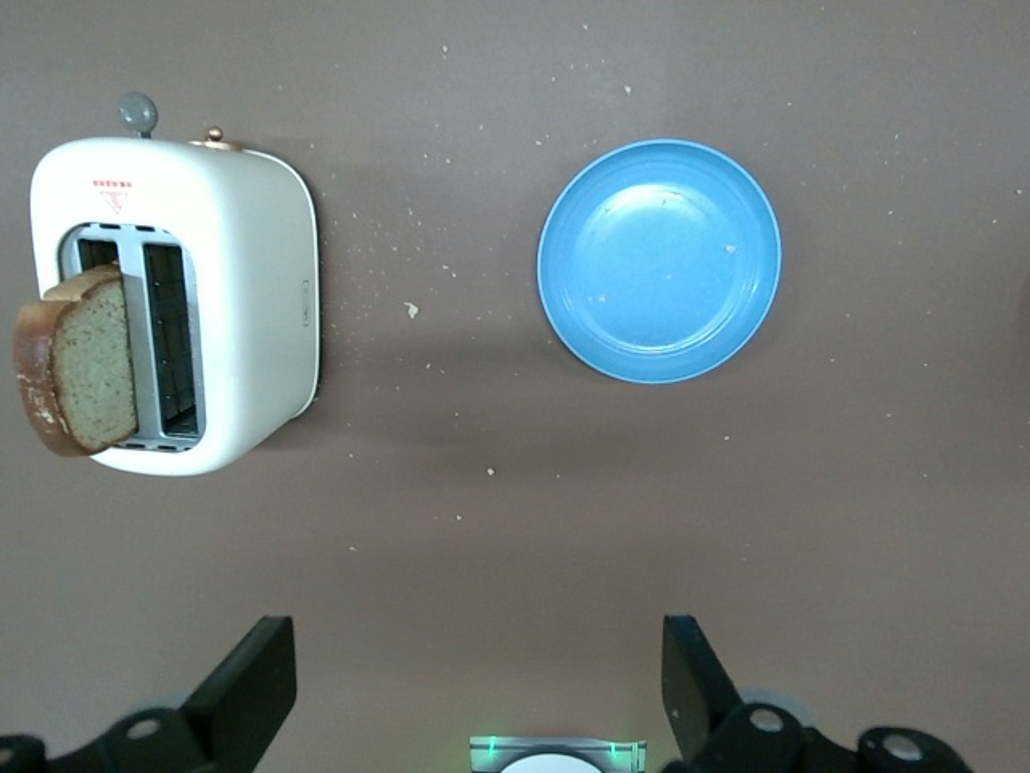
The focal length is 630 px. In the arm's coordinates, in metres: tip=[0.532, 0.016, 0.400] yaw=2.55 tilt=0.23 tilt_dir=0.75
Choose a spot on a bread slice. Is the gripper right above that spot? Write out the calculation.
Bread slice: at (73, 361)
Spot straight below the gripper: (532, 319)
Offset right in the image ~ -0.256 m
Offset up in the image ~ 0.023 m (as if seen from straight overhead; perspective puts the point's pixel below the landing spot)
Image right, in the arm's axes = (cos(yaw), sin(yaw)) = (cos(2.55), sin(2.55)) = (-0.830, 0.558)
Image up, in the arm's axes = (-sin(yaw), cos(yaw)) = (-0.558, -0.830)
Move = offset right * image right + offset up * image up = -0.256 * (-0.830, 0.558) + 0.023 * (-0.558, -0.830) = (0.200, -0.162) m
Target = tip + move = (0.532, 0.016) + (0.200, -0.162) = (0.732, -0.146) m
Distance to move = sqrt(0.200**2 + (-0.162)**2) = 0.257 m
Lined up (within 0.02 m)? 0.257 >= 0.02, so no
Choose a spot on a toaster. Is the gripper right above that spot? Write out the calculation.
Toaster: at (205, 224)
Spot straight below the gripper: (532, 319)
Offset right in the image ~ -0.195 m
Offset up in the image ~ 0.095 m
Image right, in the arm's axes = (cos(yaw), sin(yaw)) = (cos(2.55), sin(2.55)) = (-0.830, 0.558)
Image up, in the arm's axes = (-sin(yaw), cos(yaw)) = (-0.558, -0.830)
Move = offset right * image right + offset up * image up = -0.195 * (-0.830, 0.558) + 0.095 * (-0.558, -0.830) = (0.109, -0.188) m
Target = tip + move = (0.532, 0.016) + (0.109, -0.188) = (0.641, -0.172) m
Distance to move = sqrt(0.109**2 + (-0.188)**2) = 0.217 m
Lined up (within 0.02 m)? 0.217 >= 0.02, so no
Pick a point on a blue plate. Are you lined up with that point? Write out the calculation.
Blue plate: at (660, 242)
Spot straight below the gripper: (532, 319)
Offset right in the image ~ 0.109 m
Offset up in the image ~ 0.066 m
Image right, in the arm's axes = (cos(yaw), sin(yaw)) = (cos(2.55), sin(2.55)) = (-0.830, 0.558)
Image up, in the arm's axes = (-sin(yaw), cos(yaw)) = (-0.558, -0.830)
Move = offset right * image right + offset up * image up = 0.109 * (-0.830, 0.558) + 0.066 * (-0.558, -0.830) = (-0.127, 0.006) m
Target = tip + move = (0.532, 0.016) + (-0.127, 0.006) = (0.405, 0.022) m
Distance to move = sqrt((-0.127)**2 + 0.006**2) = 0.127 m
Lined up (within 0.02 m)? 0.127 >= 0.02, so no
